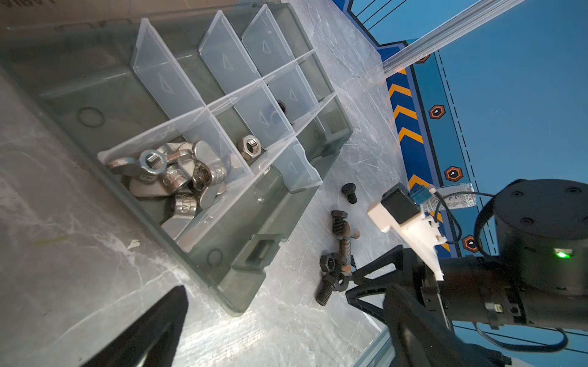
In the image, the sideways direction away from the hex nut at pixel (250, 146) for the gripper is right.
To get the organiser at pixel (160, 105) to the position of the hex nut at pixel (250, 146), move it in camera terms 2.8 inches right, 1.0 inches down and 2.0 inches forward.
